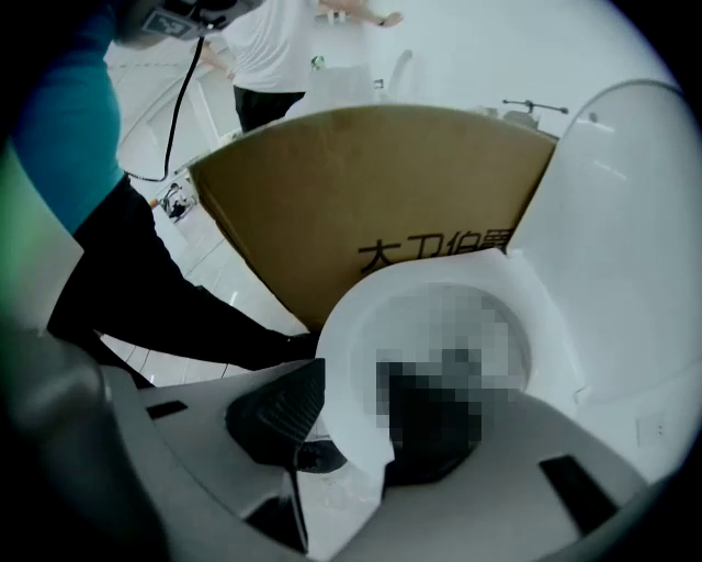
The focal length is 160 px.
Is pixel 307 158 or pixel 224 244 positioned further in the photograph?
pixel 224 244

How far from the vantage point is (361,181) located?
198 millimetres

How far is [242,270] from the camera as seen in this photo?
94.4 centimetres

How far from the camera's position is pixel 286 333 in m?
0.675

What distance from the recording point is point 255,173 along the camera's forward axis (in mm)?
173

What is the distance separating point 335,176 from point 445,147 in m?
0.150

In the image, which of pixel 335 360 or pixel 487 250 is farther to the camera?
pixel 487 250

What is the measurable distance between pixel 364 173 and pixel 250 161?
146mm

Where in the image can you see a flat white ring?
(352, 329)

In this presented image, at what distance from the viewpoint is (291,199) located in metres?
0.208

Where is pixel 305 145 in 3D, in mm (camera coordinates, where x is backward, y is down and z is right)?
(-157, -156, -56)

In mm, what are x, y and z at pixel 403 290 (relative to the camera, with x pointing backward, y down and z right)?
(-287, 20, 88)

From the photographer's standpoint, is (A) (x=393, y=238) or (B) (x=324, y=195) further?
(A) (x=393, y=238)

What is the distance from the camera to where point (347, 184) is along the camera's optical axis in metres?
0.201

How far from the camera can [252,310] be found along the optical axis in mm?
765

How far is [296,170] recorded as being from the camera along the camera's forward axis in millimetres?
179

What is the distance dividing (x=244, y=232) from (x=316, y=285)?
0.185 meters

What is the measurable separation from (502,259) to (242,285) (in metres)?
1.134
